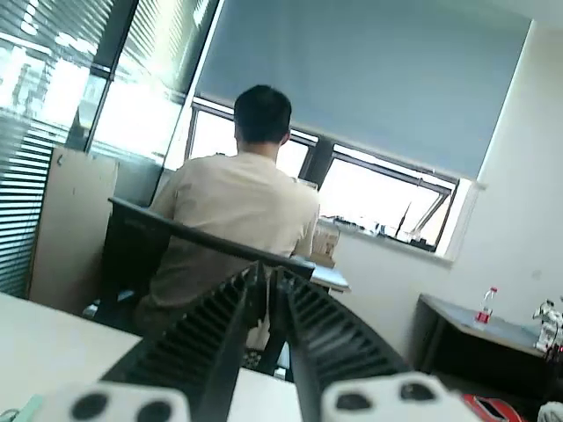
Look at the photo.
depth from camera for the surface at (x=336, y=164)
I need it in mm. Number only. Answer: 2241
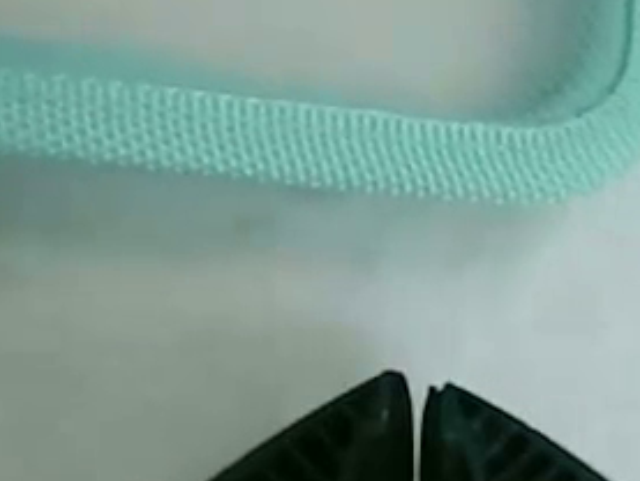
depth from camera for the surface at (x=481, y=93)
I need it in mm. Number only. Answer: 163
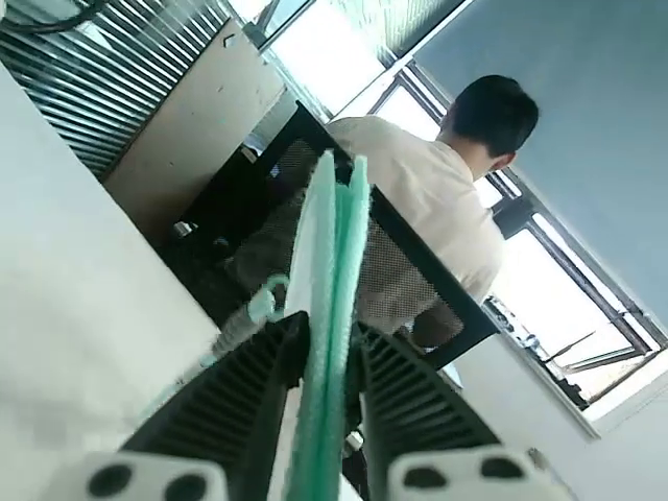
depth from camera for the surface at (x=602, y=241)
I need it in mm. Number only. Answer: 1872
